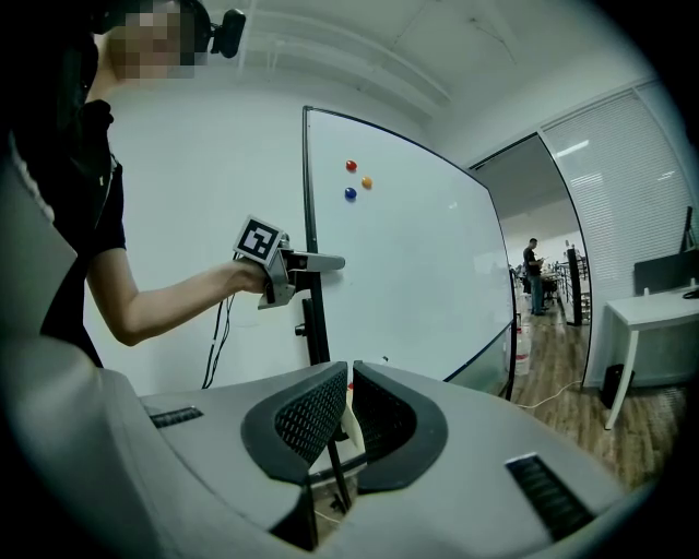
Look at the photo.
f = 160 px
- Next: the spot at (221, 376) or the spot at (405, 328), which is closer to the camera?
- the spot at (405, 328)
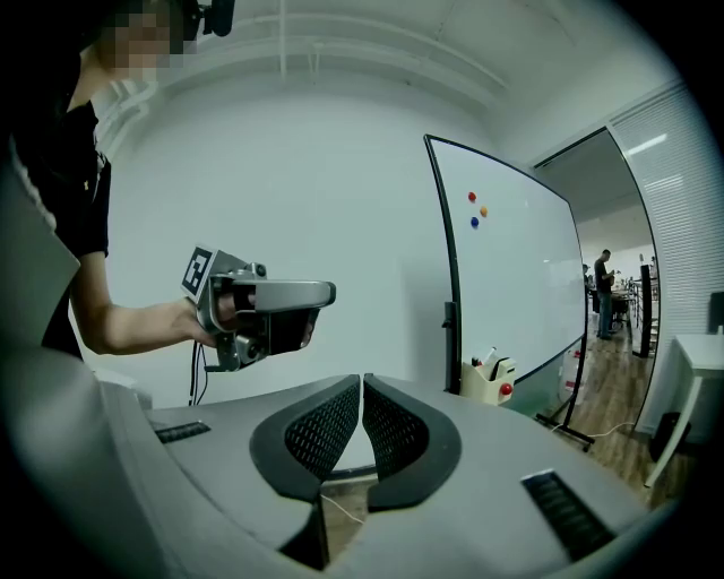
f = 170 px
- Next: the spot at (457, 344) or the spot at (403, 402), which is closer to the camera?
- the spot at (403, 402)
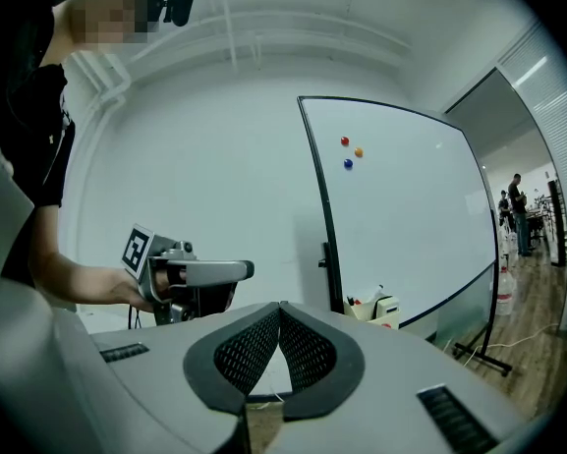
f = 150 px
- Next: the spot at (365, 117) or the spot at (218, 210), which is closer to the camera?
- the spot at (365, 117)
